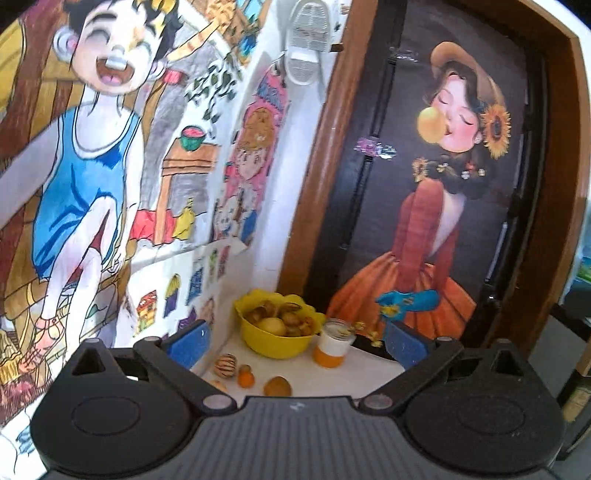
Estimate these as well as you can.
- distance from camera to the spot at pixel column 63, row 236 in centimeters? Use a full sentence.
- In camera coordinates, the spot at pixel column 63, row 236 has a depth of 13.4 cm.
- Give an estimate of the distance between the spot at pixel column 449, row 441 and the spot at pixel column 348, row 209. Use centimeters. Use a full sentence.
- The real-world distance between the spot at pixel column 449, row 441 and the spot at pixel column 348, row 209 is approximately 88.8 cm.
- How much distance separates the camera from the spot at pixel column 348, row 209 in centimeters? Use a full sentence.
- The spot at pixel column 348, row 209 has a depth from the camera of 89.6 cm.
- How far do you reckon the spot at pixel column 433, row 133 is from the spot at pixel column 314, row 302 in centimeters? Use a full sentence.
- The distance separating the spot at pixel column 433, row 133 and the spot at pixel column 314, row 302 is roughly 74.8 cm.
